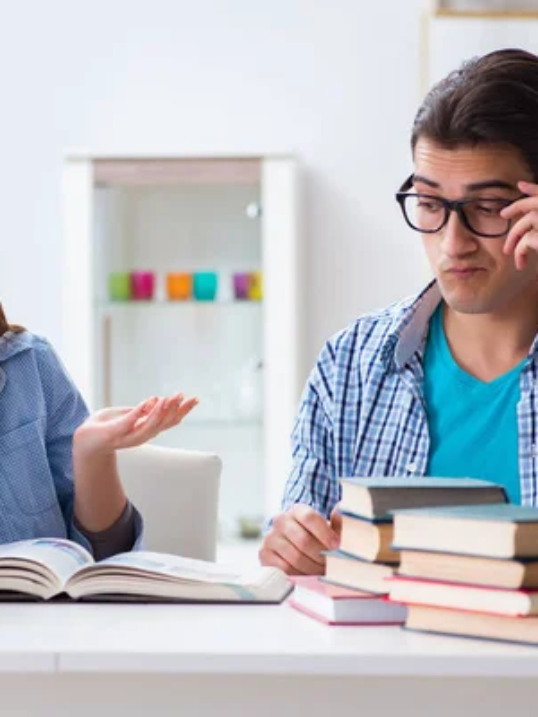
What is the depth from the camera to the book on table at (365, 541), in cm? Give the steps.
Opposite edges: (338, 546), (399, 556)
True span across the line of sight ≈ 6.0 cm
Span in pixels = √((399 - 338)² + (556 - 546)²) = 62 px
Focal length ≈ 2300 px
Distance from the camera = focal length · true span / span in pixels = 2300 · 6.0 / 62 = 222.6 cm
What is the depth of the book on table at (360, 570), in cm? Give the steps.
Opposite edges: (324, 556), (393, 575)
True span across the line of sight ≈ 7.1 cm
Span in pixels = √((393 - 324)² + (575 - 556)²) = 72 px
Distance from the camera = focal length · true span / span in pixels = 2300 · 7.1 / 72 = 226.8 cm
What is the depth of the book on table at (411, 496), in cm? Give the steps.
Opposite edges: (340, 499), (507, 497)
True span across the line of sight ≈ 16.5 cm
Span in pixels = √((507 - 340)² + (499 - 497)²) = 167 px
Distance from the camera = focal length · true span / span in pixels = 2300 · 16.5 / 167 = 227.2 cm
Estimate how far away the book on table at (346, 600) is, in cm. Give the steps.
Opposite edges: (290, 592), (403, 623)
True span across the line of sight ≈ 11.4 cm
Span in pixels = √((403 - 290)² + (623 - 592)²) = 117 px
Distance from the camera = focal length · true span / span in pixels = 2300 · 11.4 / 117 = 224.1 cm
